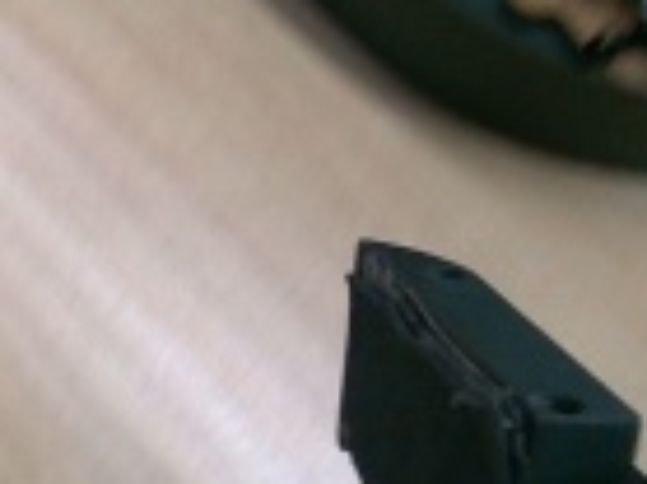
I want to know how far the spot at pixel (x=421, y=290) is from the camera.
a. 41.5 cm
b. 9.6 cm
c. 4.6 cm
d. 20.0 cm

b

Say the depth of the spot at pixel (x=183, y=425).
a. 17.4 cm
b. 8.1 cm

a

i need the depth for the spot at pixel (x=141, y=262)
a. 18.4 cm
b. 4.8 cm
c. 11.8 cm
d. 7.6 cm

a

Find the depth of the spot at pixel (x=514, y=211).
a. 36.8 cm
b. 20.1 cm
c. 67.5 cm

b

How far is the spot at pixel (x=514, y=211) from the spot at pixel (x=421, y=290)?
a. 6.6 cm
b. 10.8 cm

b

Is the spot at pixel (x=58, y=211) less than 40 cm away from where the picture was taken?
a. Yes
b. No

a

